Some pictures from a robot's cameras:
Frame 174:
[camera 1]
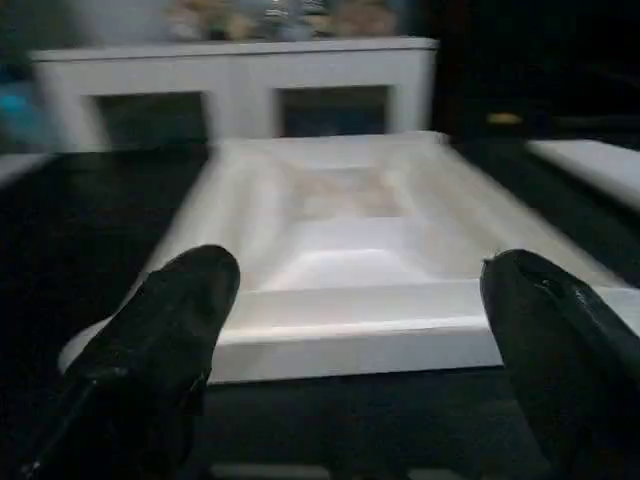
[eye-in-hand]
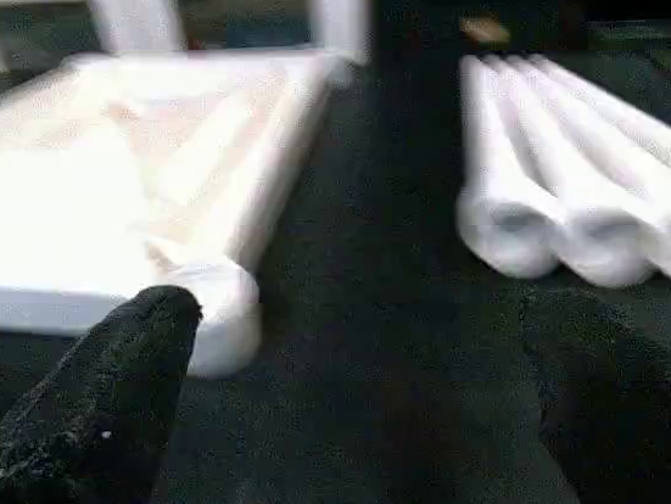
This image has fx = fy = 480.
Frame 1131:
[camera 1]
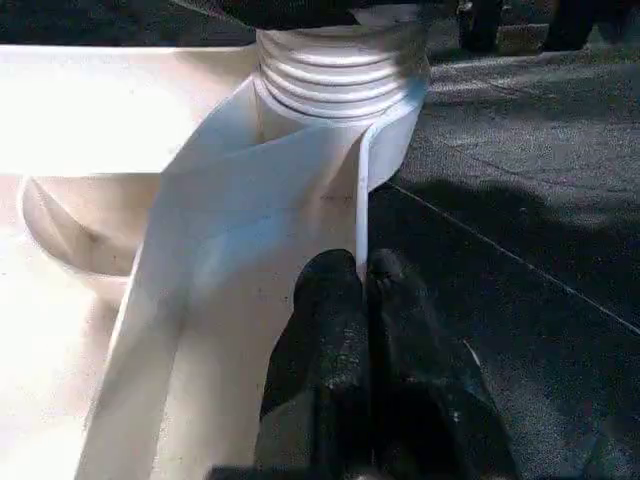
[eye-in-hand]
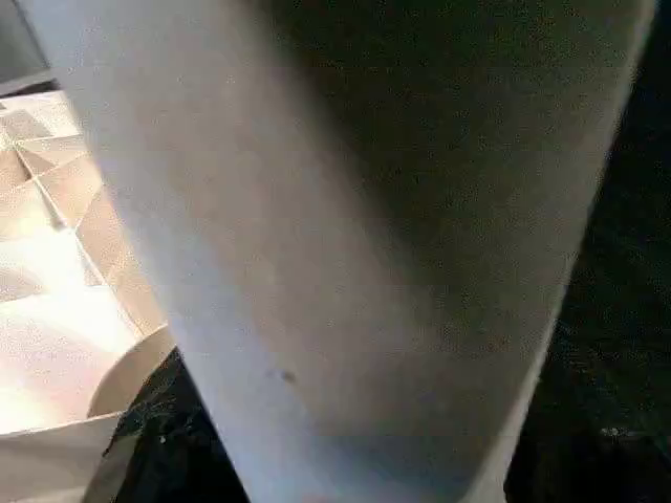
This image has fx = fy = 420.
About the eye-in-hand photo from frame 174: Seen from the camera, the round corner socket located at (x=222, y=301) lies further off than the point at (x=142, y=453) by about 190 mm.
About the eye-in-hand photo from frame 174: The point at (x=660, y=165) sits 334 mm from the camera.
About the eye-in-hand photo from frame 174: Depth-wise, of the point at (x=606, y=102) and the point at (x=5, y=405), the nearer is the point at (x=5, y=405).
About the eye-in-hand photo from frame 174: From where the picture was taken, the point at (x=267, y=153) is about 410 mm away.
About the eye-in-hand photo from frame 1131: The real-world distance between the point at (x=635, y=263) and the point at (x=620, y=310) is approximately 44 mm.
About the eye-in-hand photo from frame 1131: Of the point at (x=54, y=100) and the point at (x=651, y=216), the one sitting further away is the point at (x=54, y=100).
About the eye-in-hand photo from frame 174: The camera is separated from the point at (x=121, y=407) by 67 mm.
